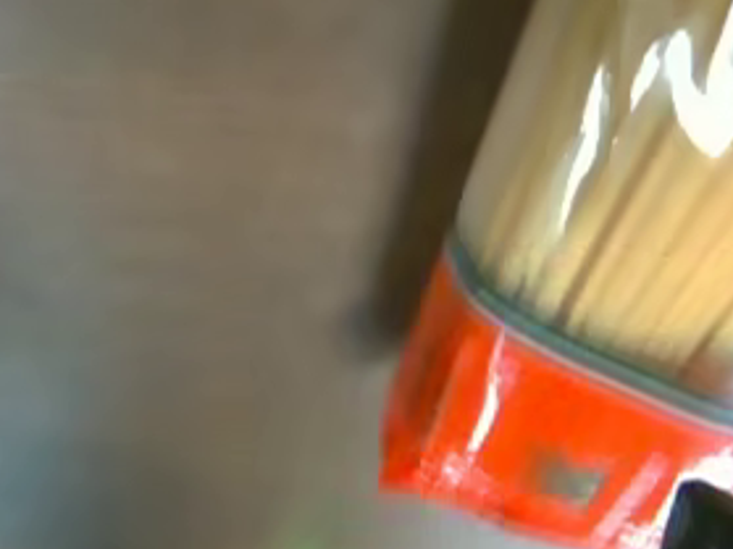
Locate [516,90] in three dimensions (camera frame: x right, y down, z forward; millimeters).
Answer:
(20, -26, 120)

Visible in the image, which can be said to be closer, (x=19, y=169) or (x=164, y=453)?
(x=19, y=169)

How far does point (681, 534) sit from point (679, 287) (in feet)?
0.102

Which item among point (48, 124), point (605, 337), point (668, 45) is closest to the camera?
point (668, 45)

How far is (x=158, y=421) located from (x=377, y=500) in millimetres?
59

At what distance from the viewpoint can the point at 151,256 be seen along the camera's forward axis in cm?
17.4

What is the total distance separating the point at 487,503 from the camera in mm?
159

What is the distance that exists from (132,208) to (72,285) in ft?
0.100

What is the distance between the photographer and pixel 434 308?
145 millimetres

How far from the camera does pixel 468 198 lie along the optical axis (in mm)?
133

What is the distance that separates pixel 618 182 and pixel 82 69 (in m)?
0.091

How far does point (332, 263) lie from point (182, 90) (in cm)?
4.6

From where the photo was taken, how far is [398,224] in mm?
160

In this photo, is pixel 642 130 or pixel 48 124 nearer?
pixel 642 130

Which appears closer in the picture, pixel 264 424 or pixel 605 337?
pixel 605 337

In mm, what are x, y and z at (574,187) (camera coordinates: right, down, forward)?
(26, -11, 113)

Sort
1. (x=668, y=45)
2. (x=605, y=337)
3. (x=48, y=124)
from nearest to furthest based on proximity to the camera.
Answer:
(x=668, y=45) < (x=605, y=337) < (x=48, y=124)

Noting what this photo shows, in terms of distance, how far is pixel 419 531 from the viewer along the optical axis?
233 millimetres

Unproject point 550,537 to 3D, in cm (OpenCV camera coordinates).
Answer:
(3.1, 4.5, 15.8)

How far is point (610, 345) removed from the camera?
0.124 m

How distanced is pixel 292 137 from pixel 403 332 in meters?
0.052

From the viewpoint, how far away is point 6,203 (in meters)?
0.169

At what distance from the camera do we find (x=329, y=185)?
15.5cm
